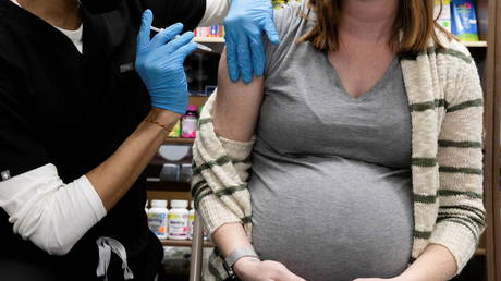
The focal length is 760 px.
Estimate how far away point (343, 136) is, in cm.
131.6
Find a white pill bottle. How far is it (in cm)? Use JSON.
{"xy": [179, 220], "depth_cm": 227.5}
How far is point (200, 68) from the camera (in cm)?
241.6
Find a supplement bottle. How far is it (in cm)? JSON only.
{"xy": [158, 218], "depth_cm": 227.4}
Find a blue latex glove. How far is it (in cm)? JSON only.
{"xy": [163, 64], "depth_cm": 138.2}
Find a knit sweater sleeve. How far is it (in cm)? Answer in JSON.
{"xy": [461, 168], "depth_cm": 132.8}
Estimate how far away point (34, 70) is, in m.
1.294
